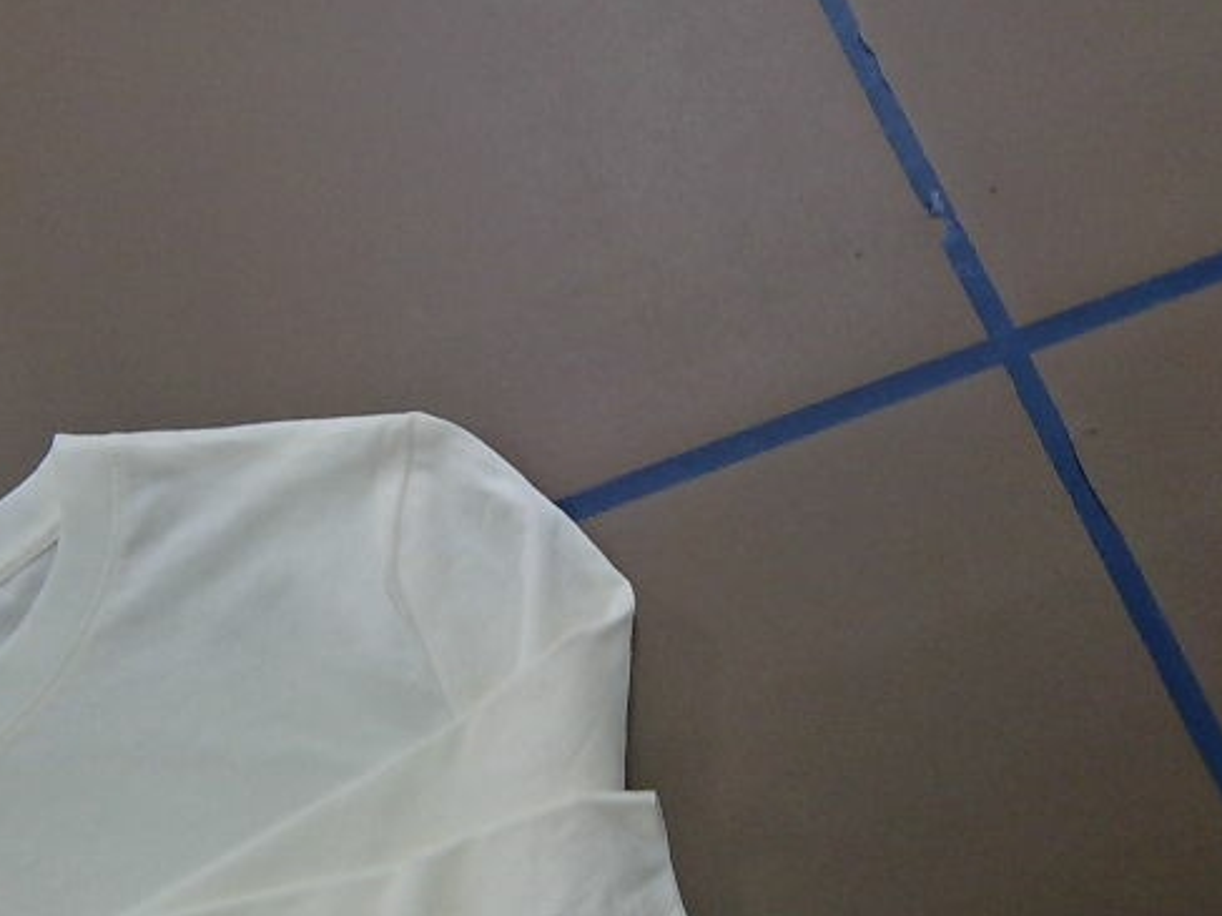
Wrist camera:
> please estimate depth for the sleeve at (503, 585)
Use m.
0.394
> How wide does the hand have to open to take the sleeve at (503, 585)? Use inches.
2.5
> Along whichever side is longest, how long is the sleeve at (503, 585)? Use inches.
3.9
